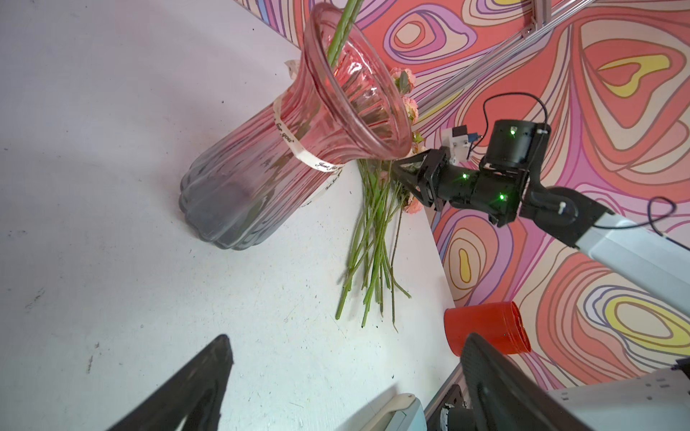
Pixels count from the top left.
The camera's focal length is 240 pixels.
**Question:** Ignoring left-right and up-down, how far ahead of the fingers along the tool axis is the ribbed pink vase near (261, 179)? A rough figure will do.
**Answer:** I'd say 0.12 m.

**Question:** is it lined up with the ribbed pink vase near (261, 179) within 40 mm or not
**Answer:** no

